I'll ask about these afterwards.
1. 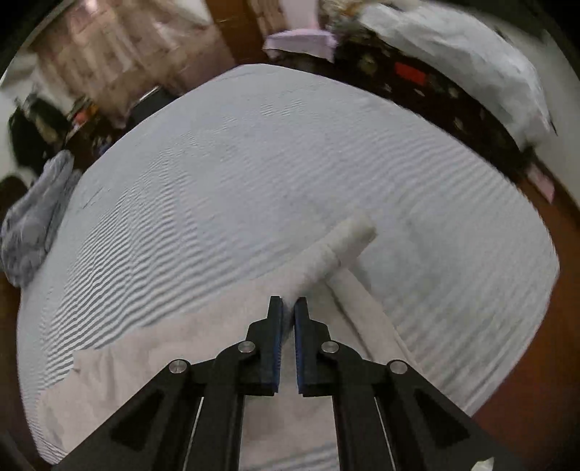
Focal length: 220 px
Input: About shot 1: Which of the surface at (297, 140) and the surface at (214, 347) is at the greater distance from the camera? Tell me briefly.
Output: The surface at (297, 140) is further away.
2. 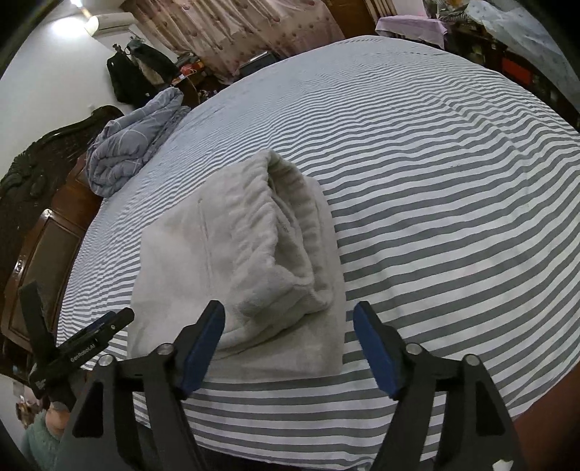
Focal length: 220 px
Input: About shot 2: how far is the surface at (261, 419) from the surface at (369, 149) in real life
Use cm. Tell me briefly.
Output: It comes to 33.4 cm.
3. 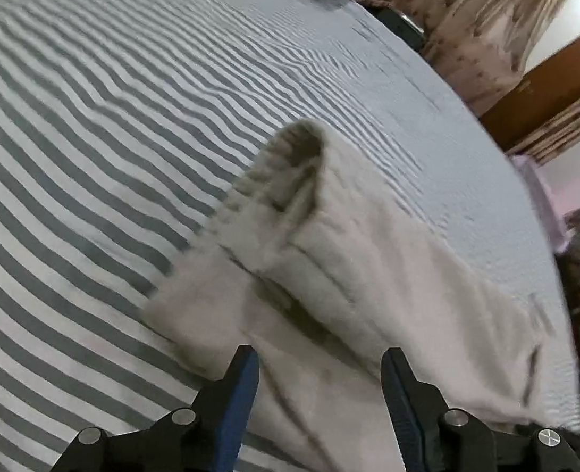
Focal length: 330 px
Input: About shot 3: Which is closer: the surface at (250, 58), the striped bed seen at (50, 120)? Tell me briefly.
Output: That's the striped bed seen at (50, 120).
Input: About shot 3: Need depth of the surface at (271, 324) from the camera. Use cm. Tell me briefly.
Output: 18.0 cm.
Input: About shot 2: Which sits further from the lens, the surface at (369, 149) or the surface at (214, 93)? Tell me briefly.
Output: I think the surface at (214, 93).
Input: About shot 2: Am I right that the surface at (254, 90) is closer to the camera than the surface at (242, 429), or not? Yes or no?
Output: no
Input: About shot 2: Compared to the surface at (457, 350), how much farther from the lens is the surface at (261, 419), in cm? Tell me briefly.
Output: By about 3.0 cm.
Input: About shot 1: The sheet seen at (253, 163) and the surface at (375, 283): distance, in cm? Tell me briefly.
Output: 31.0 cm
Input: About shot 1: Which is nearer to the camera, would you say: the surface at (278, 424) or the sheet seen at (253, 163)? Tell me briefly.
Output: I'd say the surface at (278, 424).
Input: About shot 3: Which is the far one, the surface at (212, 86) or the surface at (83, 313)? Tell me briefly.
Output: The surface at (212, 86), I'd say.
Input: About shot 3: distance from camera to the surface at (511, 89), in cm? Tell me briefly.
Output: I'd estimate 280.8 cm.
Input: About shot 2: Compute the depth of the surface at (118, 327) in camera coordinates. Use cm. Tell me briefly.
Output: Its depth is about 18.3 cm.
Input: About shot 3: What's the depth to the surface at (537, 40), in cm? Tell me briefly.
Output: About 229.0 cm from the camera.
